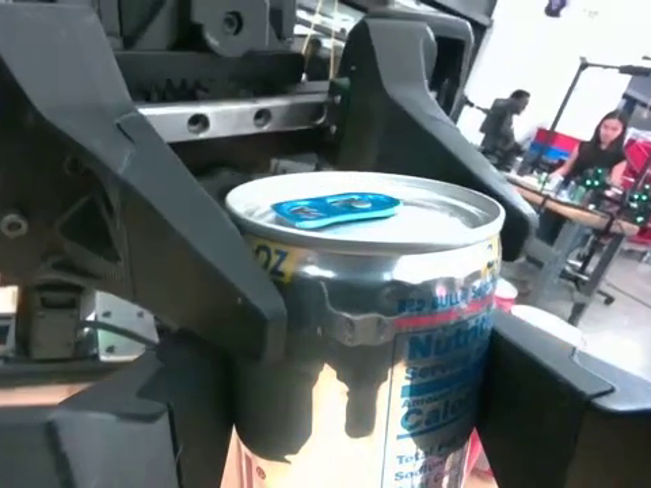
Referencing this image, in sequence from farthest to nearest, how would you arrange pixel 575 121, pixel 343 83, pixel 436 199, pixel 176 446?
1. pixel 575 121
2. pixel 343 83
3. pixel 436 199
4. pixel 176 446

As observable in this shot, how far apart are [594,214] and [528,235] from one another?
3202 mm

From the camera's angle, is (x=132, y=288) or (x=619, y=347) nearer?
(x=132, y=288)

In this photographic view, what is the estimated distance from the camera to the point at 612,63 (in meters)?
3.306

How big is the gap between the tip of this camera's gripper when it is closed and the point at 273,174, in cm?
6.9

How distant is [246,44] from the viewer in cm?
13.0

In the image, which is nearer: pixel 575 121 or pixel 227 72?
pixel 227 72

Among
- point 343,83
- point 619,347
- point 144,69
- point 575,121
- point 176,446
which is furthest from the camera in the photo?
point 575,121

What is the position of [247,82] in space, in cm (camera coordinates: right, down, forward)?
(-2.4, -5.0, 13.5)

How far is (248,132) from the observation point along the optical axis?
134mm

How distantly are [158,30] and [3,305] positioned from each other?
402mm

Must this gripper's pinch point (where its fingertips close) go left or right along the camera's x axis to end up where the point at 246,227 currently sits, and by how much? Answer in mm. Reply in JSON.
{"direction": "left", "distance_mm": 21}

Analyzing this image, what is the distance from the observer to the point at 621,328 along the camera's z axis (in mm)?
3533

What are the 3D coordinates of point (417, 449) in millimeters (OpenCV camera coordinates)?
(15, 34, 73)

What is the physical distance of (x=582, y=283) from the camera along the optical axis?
3504 mm

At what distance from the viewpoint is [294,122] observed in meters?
0.143

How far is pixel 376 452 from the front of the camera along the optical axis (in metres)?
0.071

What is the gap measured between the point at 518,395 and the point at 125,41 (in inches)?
4.97

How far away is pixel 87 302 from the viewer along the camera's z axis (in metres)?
0.366

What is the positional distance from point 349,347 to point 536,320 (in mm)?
301

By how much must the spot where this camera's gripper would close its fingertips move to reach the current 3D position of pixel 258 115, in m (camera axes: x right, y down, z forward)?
(-0.029, -0.057, 0.028)

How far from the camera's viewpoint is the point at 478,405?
0.090 meters

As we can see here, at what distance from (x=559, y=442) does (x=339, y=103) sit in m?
0.113

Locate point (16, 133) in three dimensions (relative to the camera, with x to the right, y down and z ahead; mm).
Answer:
(-63, -22, 87)

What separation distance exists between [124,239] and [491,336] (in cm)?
7.3

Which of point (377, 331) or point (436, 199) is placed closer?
point (377, 331)

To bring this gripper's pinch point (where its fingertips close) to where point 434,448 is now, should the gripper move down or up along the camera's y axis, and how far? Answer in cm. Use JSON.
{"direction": "down", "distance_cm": 1.7}
